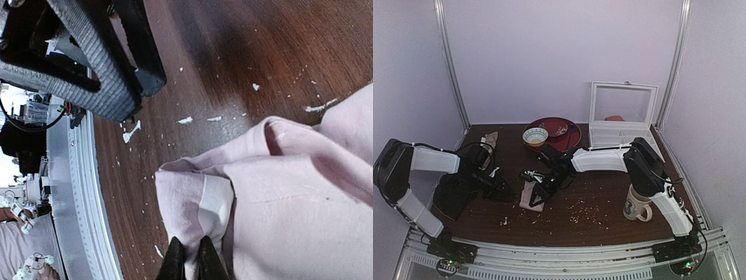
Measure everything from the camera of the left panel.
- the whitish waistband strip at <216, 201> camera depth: 8.7 centimeters
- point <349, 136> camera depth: 5.6 centimeters
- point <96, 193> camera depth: 23.1 centimeters
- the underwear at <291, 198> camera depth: 6.6 centimeters
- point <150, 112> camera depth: 15.3 centimeters
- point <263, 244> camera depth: 7.4 centimeters
